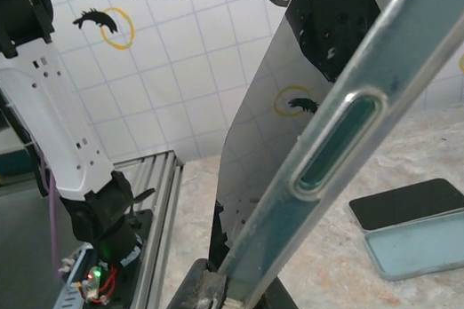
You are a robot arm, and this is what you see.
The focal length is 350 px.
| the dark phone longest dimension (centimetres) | 14.4 |
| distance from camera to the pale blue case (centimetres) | 42.1 |
